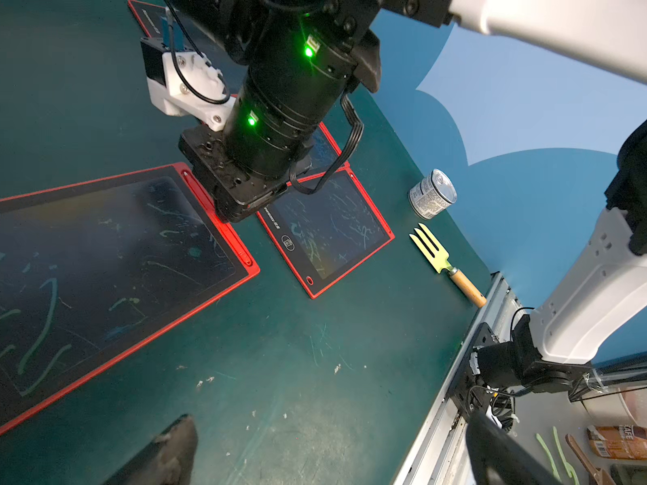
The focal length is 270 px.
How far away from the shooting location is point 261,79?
170 millimetres

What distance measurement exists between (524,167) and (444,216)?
17.5 centimetres

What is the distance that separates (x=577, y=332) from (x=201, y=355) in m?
0.386

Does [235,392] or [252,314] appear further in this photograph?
[252,314]

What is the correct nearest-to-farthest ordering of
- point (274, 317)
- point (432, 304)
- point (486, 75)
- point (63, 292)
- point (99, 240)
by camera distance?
point (63, 292) < point (99, 240) < point (274, 317) < point (432, 304) < point (486, 75)

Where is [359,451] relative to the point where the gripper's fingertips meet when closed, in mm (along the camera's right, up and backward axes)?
(35, -149, -180)

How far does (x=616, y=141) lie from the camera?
46.5 cm

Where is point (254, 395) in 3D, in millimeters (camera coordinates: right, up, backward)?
(-63, -131, -243)

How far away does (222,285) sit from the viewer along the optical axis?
27.2 centimetres

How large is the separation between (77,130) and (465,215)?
0.672 metres

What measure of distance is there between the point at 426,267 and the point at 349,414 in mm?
284

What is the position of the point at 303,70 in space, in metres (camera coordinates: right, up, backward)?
(-0.011, 0.088, -0.156)

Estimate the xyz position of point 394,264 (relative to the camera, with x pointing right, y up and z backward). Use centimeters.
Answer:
(11.6, -3.6, -43.3)

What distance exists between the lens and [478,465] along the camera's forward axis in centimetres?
7.8

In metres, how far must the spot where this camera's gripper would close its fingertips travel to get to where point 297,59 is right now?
0.162

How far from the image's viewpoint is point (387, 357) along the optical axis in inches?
13.61

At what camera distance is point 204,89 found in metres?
0.216

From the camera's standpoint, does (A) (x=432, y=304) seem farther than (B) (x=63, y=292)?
Yes

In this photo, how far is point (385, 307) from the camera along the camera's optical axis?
381 millimetres

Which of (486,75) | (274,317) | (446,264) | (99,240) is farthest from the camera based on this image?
(486,75)

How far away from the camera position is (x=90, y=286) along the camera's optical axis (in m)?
0.217

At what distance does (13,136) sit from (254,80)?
0.219m

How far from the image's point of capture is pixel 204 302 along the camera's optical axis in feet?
0.837

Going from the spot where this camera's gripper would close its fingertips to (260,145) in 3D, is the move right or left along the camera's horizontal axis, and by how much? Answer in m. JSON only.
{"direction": "left", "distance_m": 0.047}

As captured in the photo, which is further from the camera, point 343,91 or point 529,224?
point 529,224

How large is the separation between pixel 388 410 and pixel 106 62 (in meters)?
0.483

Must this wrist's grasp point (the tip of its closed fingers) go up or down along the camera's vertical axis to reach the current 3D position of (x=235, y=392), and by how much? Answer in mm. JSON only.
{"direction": "down", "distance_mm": 69}
